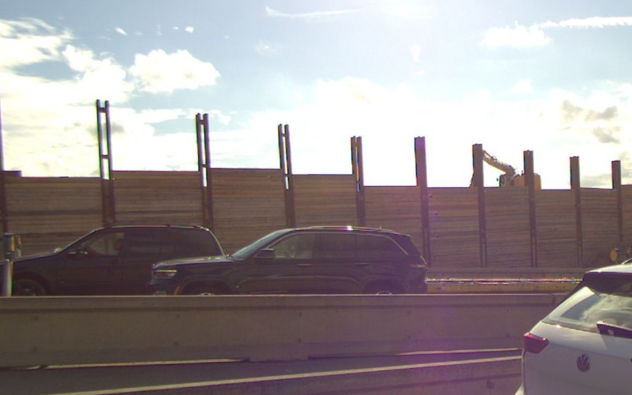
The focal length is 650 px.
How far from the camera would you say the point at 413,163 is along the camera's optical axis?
1113 inches

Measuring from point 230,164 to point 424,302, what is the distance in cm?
1707

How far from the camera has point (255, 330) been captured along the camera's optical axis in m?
8.42

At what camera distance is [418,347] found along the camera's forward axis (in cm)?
885

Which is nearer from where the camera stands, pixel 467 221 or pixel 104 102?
pixel 104 102

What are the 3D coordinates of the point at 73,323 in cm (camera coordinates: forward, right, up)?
(810, -276, -142)

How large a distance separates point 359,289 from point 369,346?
0.75 meters

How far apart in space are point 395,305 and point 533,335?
577 centimetres

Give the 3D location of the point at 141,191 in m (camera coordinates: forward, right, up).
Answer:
(23.80, -5.81, 0.14)

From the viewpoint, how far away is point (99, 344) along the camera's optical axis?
8.10m

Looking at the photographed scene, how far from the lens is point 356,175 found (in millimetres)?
27063

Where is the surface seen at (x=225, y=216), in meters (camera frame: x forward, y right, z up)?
(24.77, -3.22, -0.70)

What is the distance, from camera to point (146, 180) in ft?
78.4

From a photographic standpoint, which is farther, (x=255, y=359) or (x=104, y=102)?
(x=104, y=102)

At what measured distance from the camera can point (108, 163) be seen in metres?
23.5

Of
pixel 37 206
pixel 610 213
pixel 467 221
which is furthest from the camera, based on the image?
pixel 610 213

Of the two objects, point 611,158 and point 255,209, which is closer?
point 255,209

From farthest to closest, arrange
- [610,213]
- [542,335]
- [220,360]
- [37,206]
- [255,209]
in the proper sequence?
[610,213], [255,209], [37,206], [220,360], [542,335]

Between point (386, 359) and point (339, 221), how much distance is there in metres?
18.5

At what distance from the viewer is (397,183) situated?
27.6m

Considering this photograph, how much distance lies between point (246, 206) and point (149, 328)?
17018 mm

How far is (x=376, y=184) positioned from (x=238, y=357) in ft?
63.8

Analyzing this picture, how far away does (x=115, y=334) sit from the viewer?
8140 millimetres
